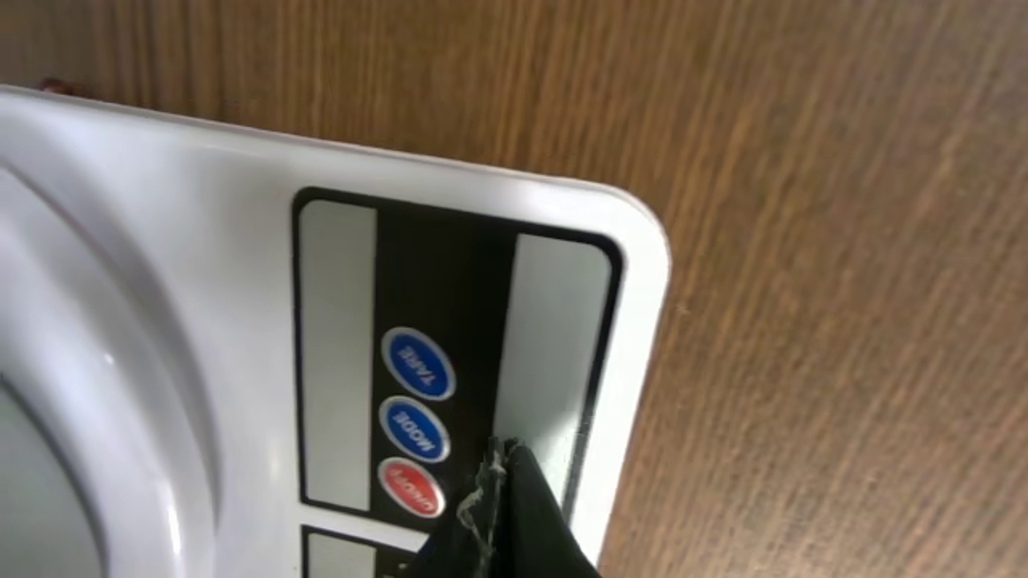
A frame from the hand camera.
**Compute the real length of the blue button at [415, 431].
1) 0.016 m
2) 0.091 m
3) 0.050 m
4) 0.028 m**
1

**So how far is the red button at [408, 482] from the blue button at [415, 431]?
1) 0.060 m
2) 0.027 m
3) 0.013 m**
3

